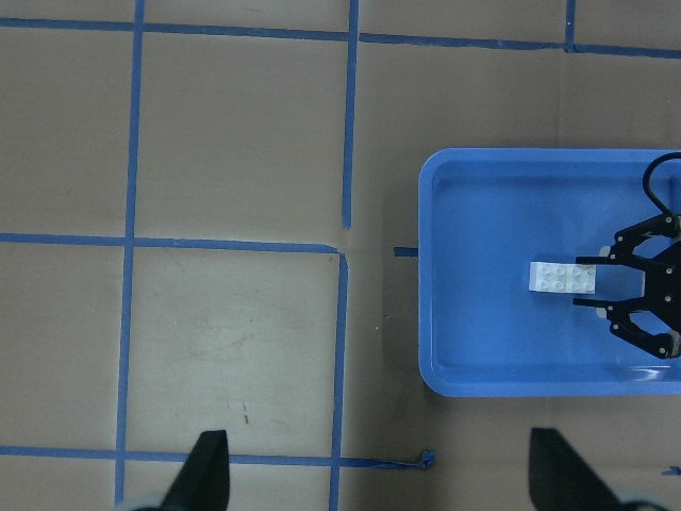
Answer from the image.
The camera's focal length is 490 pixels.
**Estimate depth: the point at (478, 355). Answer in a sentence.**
In this image, the depth of the point at (478, 355) is roughly 560 millimetres.

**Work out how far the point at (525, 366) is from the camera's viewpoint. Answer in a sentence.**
Along the camera's viewing axis, the point at (525, 366) is 560 millimetres out.

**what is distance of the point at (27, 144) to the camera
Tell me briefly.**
The camera depth at the point at (27, 144) is 553 millimetres.

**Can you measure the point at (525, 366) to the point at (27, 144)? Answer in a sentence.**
As the crow flies, the point at (525, 366) to the point at (27, 144) is 615 millimetres.

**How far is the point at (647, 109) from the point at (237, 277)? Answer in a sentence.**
Going straight from the point at (647, 109) to the point at (237, 277) covers 506 millimetres.

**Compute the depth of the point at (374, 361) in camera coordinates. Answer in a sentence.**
Seen from the camera, the point at (374, 361) lies at a depth of 558 millimetres.

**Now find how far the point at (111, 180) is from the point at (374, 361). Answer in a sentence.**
Between the point at (374, 361) and the point at (111, 180), the distance is 359 millimetres.

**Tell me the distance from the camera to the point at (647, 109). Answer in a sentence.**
From the lens, the point at (647, 109) is about 564 millimetres away.

